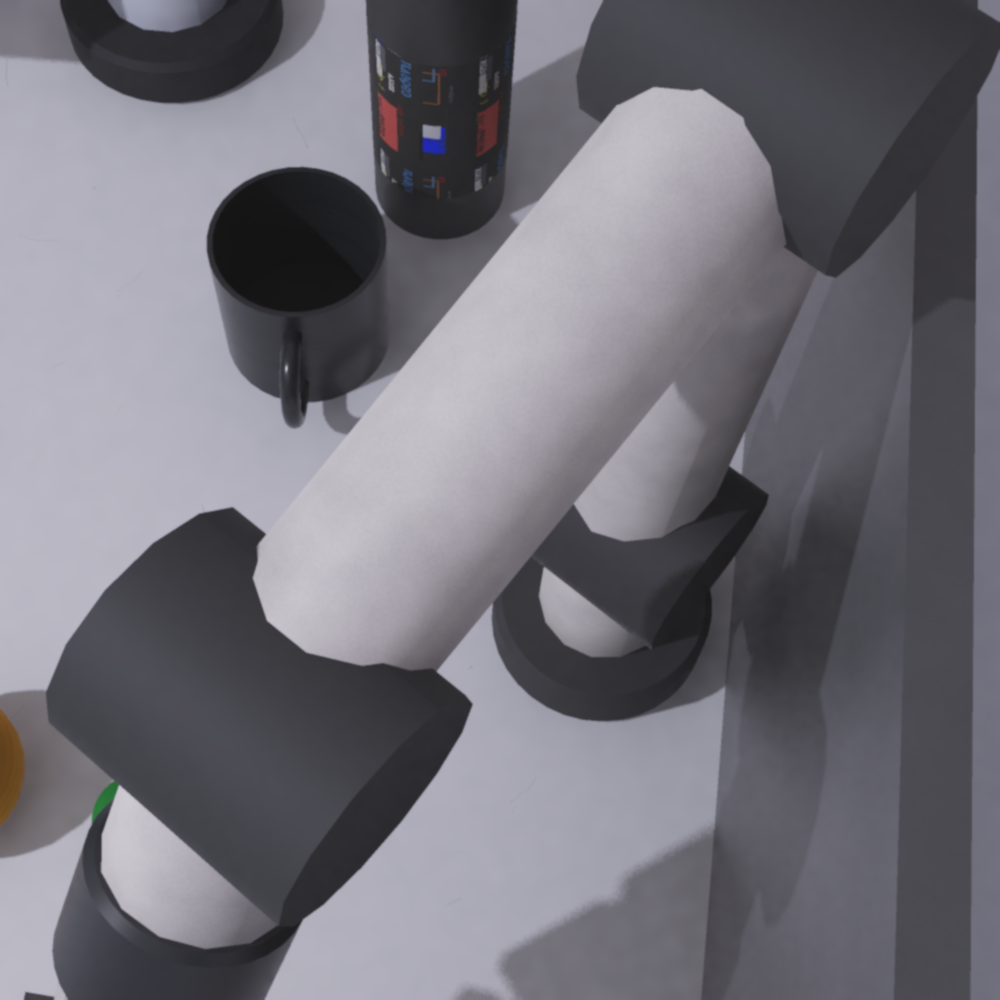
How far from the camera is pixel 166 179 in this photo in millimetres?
926

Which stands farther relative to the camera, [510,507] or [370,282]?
[370,282]

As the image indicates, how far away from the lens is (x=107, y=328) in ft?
2.90

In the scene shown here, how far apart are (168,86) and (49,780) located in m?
0.41

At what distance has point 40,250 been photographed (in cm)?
90.2

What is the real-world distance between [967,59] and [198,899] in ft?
1.05

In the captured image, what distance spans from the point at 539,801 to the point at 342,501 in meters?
0.38

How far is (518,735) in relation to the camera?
79.4 centimetres

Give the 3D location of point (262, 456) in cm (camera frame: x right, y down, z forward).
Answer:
(-12.8, -2.3, 85.3)

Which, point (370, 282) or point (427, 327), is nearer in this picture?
point (370, 282)

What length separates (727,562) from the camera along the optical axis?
71.4cm

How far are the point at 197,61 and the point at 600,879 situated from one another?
51.6cm

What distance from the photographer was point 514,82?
96.6cm

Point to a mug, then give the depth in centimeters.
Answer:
(301, 267), 90.0 centimeters

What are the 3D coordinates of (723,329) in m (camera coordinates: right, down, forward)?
(0.074, -0.056, 0.522)

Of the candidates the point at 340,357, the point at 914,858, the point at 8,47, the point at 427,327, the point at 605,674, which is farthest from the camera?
the point at 8,47

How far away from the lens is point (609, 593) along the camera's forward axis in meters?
0.67

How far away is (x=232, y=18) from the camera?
0.93 metres
